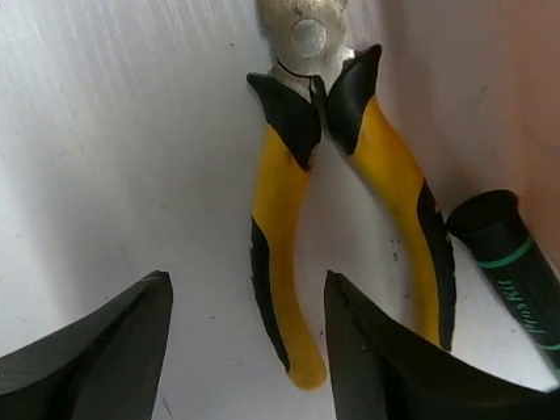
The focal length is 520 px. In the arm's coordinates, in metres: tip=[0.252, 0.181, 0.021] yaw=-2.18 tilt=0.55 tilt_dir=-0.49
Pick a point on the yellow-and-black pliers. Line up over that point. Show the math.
Yellow-and-black pliers: pixel (291, 127)
Where the gripper would land: (247, 279)
Error right in the picture ≈ 0.012 m
Error up in the picture ≈ 0.046 m
Picture right, in the arm's axes = (cos(yaw), sin(yaw)) = (cos(-2.18), sin(-2.18)) = (-0.572, -0.820)
Picture up, in the arm's axes = (-sin(yaw), cos(yaw)) = (0.820, -0.572)
Move = error right × picture right + error up × picture up = 0.012 × (-0.572, -0.820) + 0.046 × (0.820, -0.572) = (0.031, -0.036) m
Target = tip + move = (0.252, 0.181) + (0.031, -0.036) = (0.283, 0.145) m
Length of the move = √(0.031² + (-0.036)²) = 0.048 m
Already lined up (within 0.02 m)? 0.048 ≥ 0.02, so no
